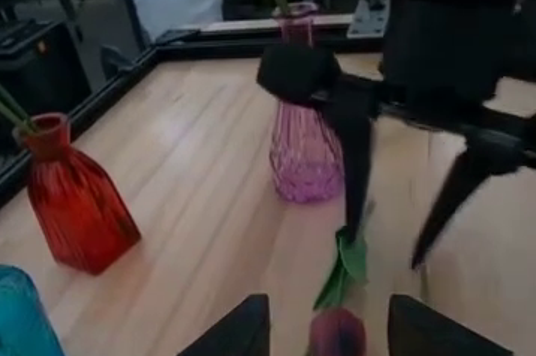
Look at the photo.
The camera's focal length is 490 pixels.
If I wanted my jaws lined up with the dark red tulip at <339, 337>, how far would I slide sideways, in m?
Approximately 0.015 metres right.
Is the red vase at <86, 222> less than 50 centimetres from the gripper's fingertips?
yep
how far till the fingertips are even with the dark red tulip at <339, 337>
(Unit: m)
It's 0.129 metres.
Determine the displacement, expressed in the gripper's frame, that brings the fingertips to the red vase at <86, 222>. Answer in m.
Move 0.159 metres left, 0.055 metres down and 0.236 metres forward.
